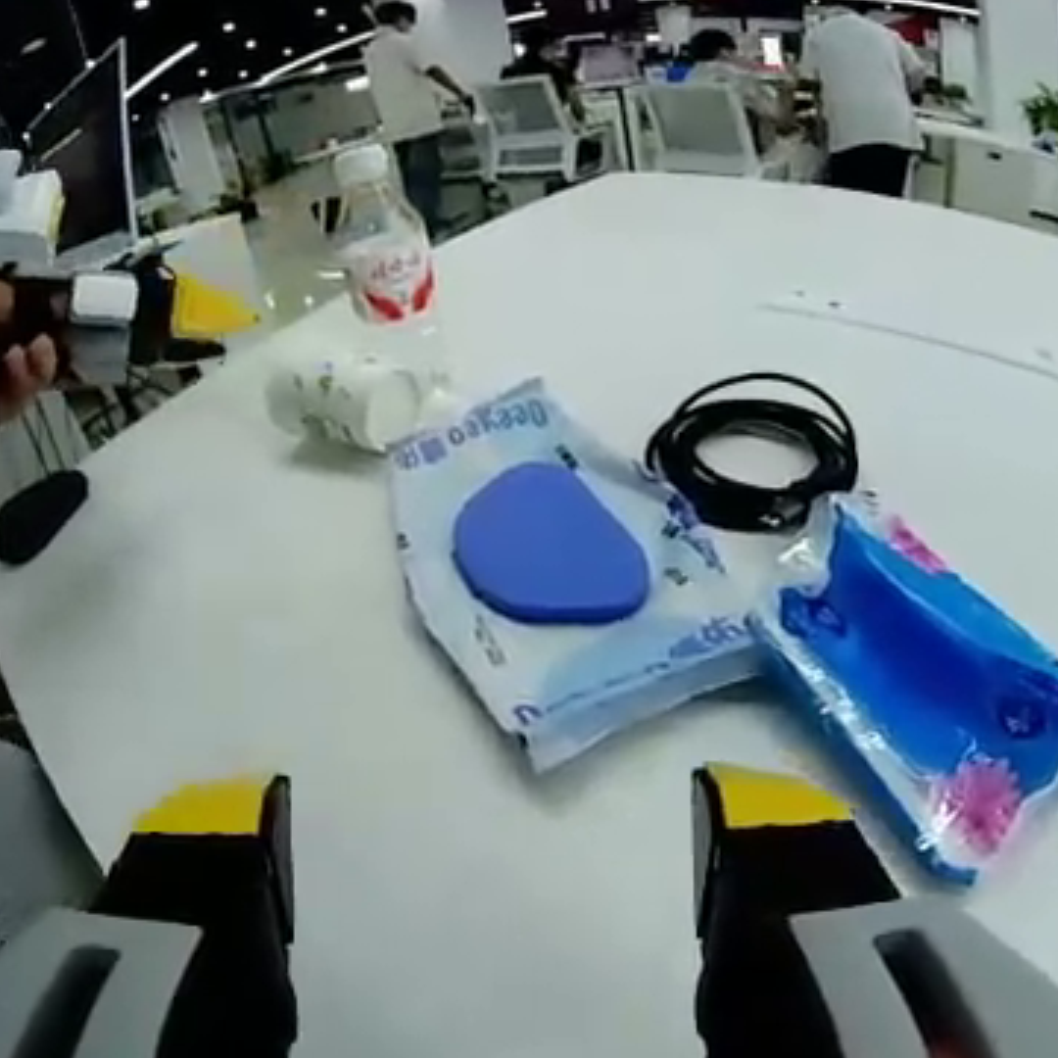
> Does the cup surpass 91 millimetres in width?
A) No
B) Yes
A
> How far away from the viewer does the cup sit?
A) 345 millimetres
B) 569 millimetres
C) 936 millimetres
A
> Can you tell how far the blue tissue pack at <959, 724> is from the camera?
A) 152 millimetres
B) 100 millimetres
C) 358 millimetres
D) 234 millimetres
A
